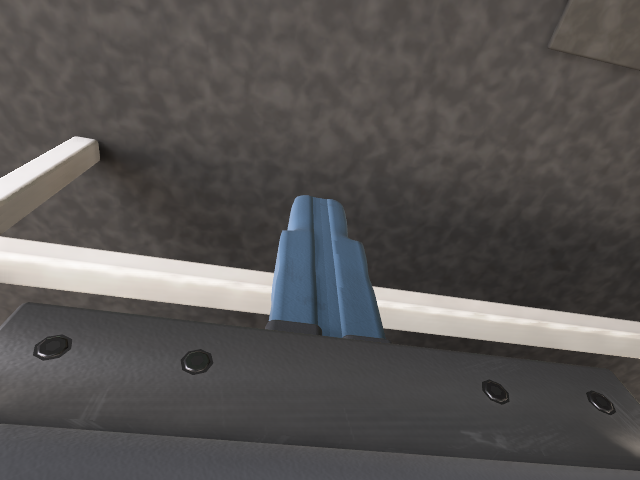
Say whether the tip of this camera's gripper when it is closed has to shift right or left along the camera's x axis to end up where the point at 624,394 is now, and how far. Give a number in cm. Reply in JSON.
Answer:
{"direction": "right", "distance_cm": 5.9}

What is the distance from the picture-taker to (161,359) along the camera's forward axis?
0.056 meters

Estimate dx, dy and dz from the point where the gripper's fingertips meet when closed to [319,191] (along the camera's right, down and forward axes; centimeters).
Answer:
(0.1, -12.8, 88.9)

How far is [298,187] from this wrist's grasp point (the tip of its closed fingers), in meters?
0.893

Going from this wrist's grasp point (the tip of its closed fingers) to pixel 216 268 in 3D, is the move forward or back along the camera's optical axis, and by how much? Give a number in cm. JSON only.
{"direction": "forward", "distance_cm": 44.7}

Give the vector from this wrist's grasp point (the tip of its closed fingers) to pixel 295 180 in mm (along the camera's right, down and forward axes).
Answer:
(-66, -156, 869)

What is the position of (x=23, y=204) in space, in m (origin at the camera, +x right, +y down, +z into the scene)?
(-0.556, -0.067, 0.694)

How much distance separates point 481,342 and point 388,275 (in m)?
0.508

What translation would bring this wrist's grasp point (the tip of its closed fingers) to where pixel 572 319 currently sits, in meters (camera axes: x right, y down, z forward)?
(0.463, 0.154, 0.523)

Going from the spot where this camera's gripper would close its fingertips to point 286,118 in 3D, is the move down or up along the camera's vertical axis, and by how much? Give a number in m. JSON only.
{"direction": "up", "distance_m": 0.297}

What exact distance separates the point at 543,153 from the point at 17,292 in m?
1.645

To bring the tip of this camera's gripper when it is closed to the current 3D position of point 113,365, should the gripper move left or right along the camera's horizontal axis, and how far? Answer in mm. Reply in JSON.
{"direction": "left", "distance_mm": 28}

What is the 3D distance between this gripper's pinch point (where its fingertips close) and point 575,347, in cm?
73.9

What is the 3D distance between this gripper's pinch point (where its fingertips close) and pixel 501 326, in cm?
60.8

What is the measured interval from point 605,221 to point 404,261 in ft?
2.024

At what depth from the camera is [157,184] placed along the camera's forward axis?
1.013 meters

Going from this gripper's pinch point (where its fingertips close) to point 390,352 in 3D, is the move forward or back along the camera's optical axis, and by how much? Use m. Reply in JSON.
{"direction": "back", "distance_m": 0.086}

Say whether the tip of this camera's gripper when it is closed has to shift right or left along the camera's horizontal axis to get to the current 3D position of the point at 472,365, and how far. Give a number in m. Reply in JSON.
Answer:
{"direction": "right", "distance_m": 0.030}

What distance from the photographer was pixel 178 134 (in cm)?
94.3

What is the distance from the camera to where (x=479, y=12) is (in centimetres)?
82.4
